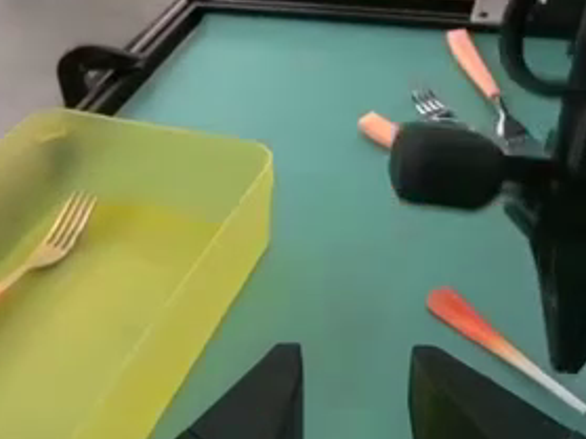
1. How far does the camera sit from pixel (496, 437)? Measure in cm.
7.2 cm
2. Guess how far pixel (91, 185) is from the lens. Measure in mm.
495 mm
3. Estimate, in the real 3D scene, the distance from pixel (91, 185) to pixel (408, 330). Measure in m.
0.254 m
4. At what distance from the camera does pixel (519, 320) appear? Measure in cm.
38.8 cm
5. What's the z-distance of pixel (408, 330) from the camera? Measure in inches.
15.3 in
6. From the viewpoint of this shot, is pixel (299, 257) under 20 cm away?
nope
